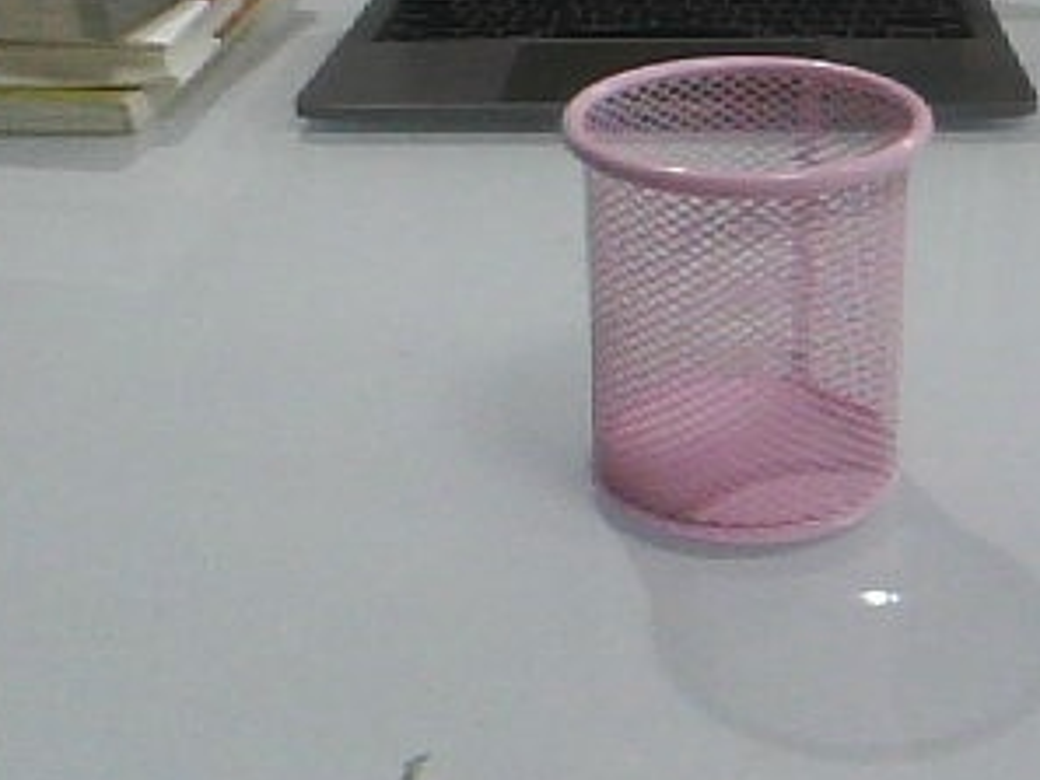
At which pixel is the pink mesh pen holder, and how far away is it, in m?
(751, 218), 0.385 m
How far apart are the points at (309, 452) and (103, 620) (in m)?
0.084
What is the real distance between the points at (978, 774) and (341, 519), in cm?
17.9
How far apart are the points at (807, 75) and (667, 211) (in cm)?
8.3
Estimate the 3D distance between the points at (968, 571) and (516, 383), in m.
0.158
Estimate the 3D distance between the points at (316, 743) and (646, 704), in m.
0.069
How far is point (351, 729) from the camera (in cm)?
36.6
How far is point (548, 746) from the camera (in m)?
0.358
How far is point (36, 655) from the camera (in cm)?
38.9
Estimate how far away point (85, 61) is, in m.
0.695
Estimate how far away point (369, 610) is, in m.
0.404
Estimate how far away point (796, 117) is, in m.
0.457
